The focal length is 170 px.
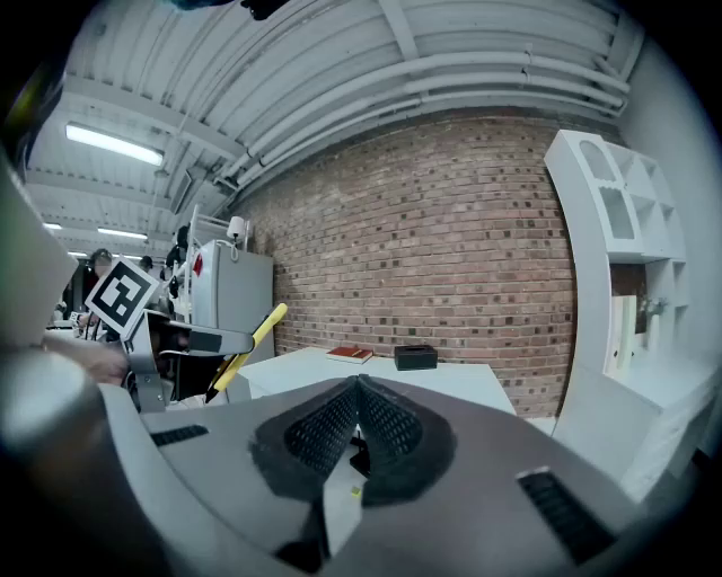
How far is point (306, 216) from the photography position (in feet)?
4.328

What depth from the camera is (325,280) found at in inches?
47.64

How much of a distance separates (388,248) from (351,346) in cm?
68.0

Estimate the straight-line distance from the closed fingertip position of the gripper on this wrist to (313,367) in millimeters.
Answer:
862

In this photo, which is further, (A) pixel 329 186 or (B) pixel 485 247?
(A) pixel 329 186

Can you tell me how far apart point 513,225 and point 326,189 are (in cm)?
132.0

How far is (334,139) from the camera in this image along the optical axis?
1238 mm

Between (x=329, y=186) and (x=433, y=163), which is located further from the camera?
(x=329, y=186)

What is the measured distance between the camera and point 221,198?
1.769m

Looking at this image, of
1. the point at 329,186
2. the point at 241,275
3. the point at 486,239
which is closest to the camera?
the point at 486,239

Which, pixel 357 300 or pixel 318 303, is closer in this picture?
pixel 357 300

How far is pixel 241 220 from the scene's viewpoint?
1.295 meters

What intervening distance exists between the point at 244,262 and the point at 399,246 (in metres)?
1.116

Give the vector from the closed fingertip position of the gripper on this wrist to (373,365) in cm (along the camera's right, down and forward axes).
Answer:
(7.1, 35.9, 77.3)

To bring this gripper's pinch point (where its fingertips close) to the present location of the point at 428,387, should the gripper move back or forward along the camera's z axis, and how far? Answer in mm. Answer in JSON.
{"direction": "forward", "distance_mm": 501}

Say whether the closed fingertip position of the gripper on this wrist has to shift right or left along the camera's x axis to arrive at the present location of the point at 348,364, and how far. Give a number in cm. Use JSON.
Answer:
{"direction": "left", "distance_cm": 7.1}

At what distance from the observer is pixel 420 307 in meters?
0.935

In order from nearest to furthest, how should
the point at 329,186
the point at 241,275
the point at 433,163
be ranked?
the point at 433,163 < the point at 241,275 < the point at 329,186

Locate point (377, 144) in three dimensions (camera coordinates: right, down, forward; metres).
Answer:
(0.117, -1.122, 1.079)

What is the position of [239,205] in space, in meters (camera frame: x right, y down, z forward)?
(-1.656, -1.144, 1.879)

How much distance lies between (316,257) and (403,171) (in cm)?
86.7

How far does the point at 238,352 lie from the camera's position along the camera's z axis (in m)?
0.170

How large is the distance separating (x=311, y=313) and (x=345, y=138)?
1.543 metres

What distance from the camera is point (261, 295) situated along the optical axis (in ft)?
4.122

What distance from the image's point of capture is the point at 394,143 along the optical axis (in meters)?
1.023

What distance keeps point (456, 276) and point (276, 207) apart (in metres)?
1.678

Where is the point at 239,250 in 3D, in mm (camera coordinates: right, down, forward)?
(-899, -289, 1081)
